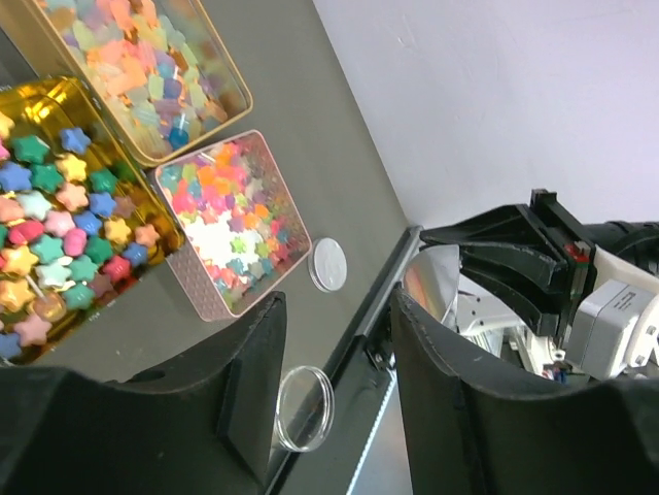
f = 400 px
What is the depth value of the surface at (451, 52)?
0.748 m

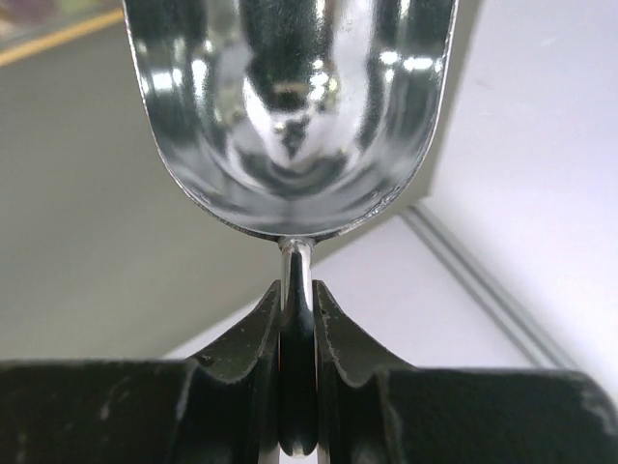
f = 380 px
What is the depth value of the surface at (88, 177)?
0.233 m

